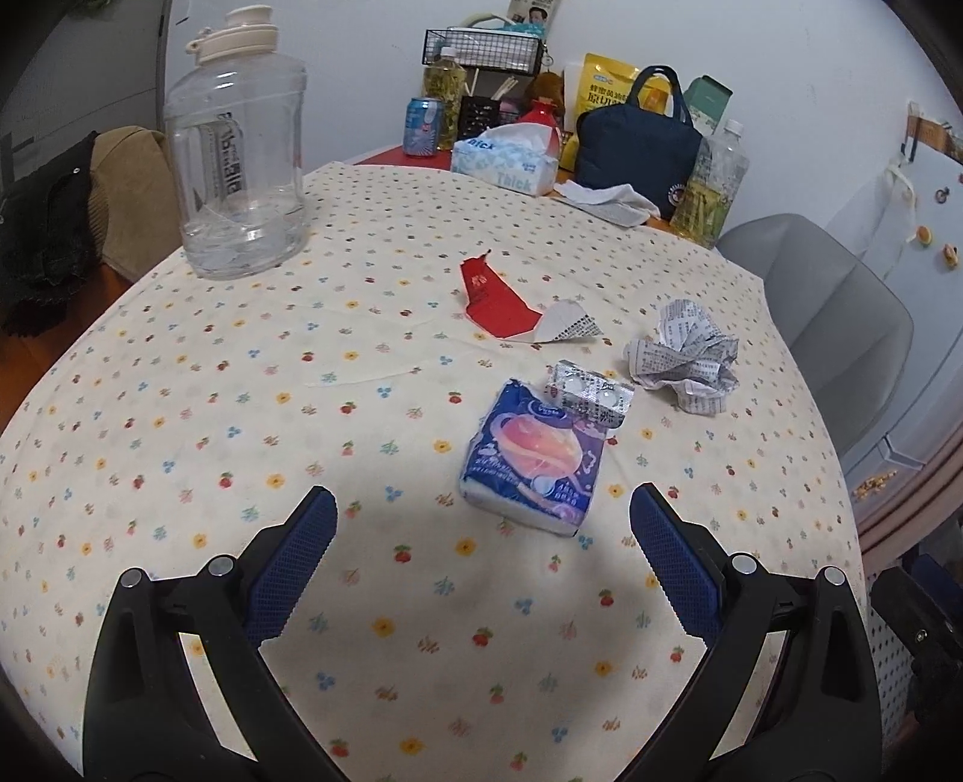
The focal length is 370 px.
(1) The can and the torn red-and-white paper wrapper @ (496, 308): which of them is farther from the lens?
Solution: can
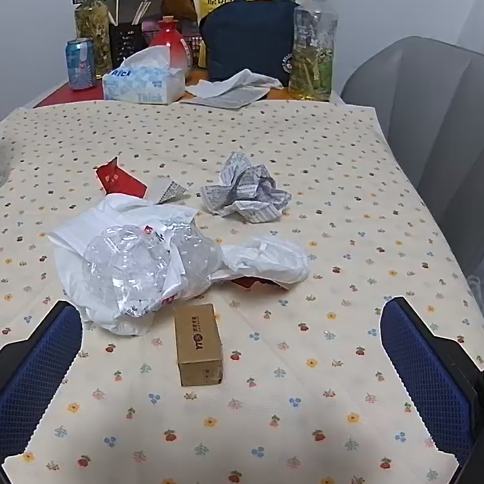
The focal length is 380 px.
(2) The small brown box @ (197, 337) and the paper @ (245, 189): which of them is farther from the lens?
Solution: paper
